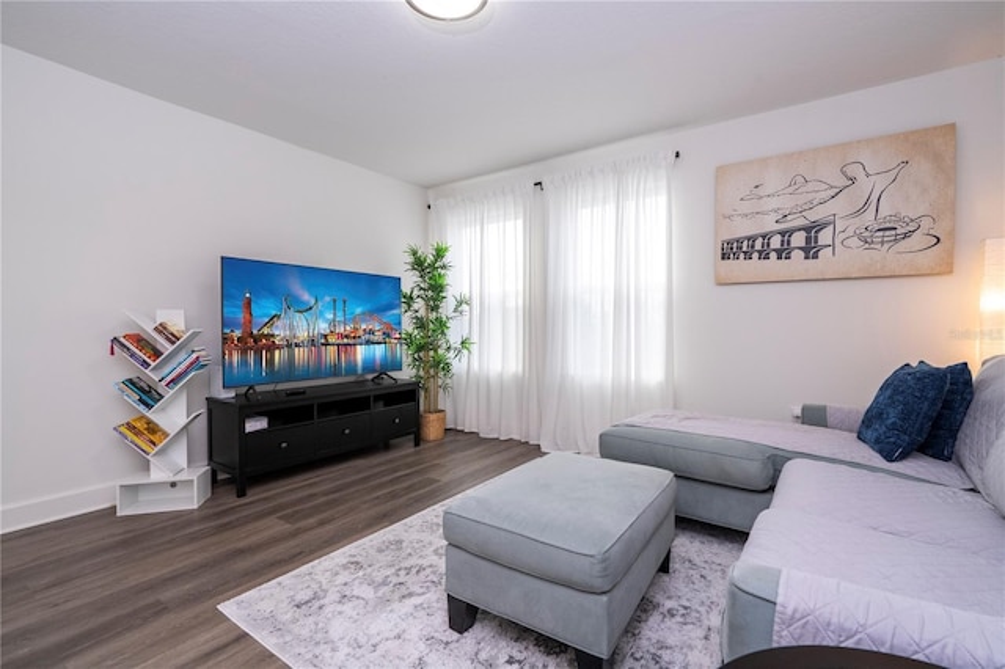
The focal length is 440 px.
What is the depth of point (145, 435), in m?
2.666
